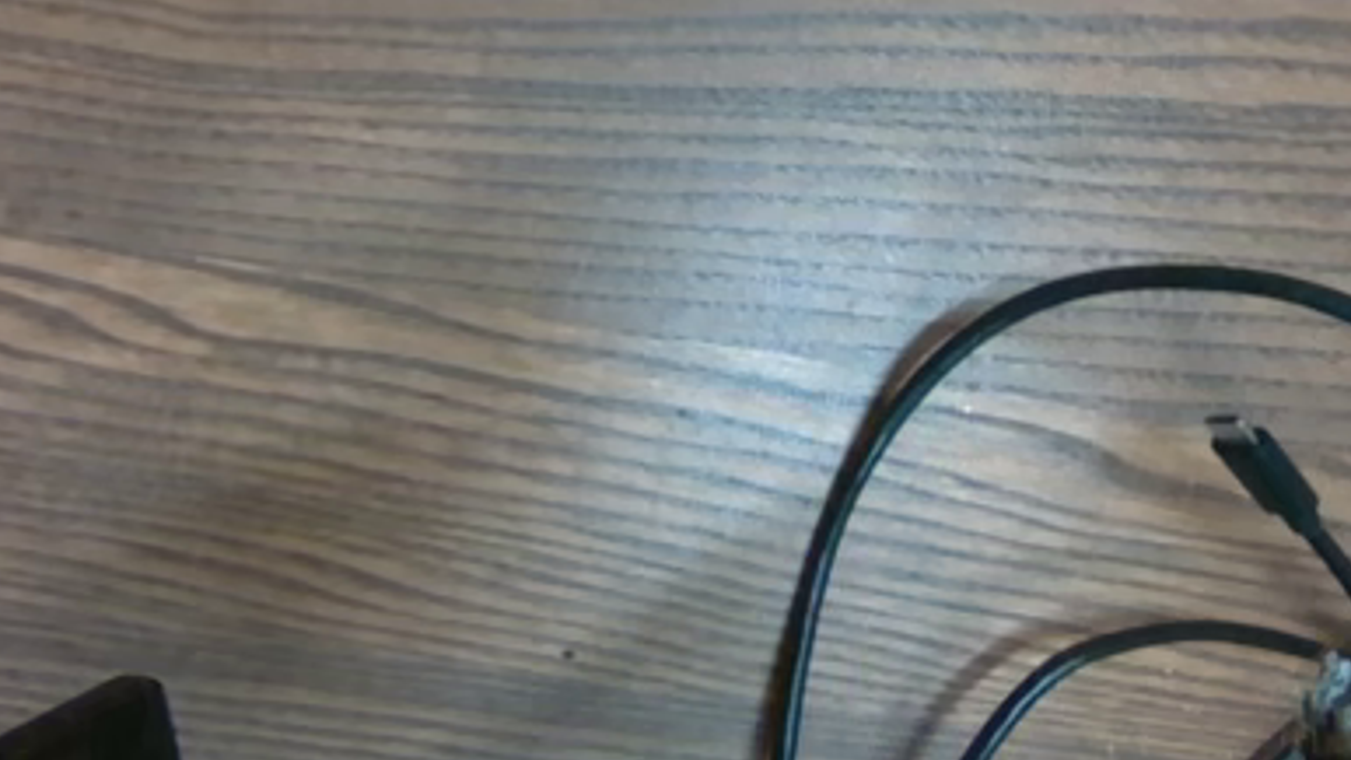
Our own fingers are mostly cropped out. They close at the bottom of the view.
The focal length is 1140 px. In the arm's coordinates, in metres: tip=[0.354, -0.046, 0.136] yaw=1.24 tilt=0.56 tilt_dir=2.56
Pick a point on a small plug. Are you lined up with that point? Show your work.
Small plug: at (1265, 471)
Going straight down, the gripper lands at: (643, 569)
Offset right in the picture ≈ 0.141 m
Offset up in the picture ≈ 0.022 m
Picture right, in the arm's axes = (cos(yaw), sin(yaw)) = (cos(1.24), sin(1.24)) = (0.325, 0.946)
Picture up, in the arm's axes = (-sin(yaw), cos(yaw)) = (-0.946, 0.325)
Move = offset right * picture right + offset up * picture up = 0.141 * (0.325, 0.946) + 0.022 * (-0.946, 0.325) = (0.025, 0.141) m
Goal = tip + move = (0.354, -0.046) + (0.025, 0.141) = (0.379, 0.095) m
Distance to move = sqrt(0.025^2 + 0.141^2) = 0.143 m
Lined up (within 0.02 m)? 0.143 >= 0.02, so no
